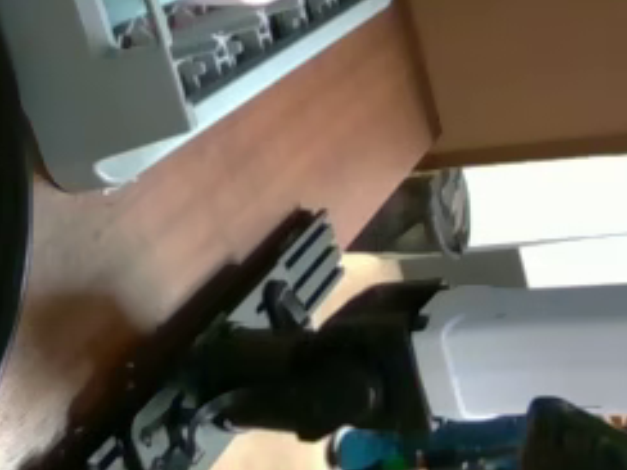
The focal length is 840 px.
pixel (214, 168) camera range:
61 centimeters
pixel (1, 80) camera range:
41 centimeters
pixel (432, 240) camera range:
257 centimeters
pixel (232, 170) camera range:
63 centimeters
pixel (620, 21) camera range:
86 centimeters
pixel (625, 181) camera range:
266 centimeters
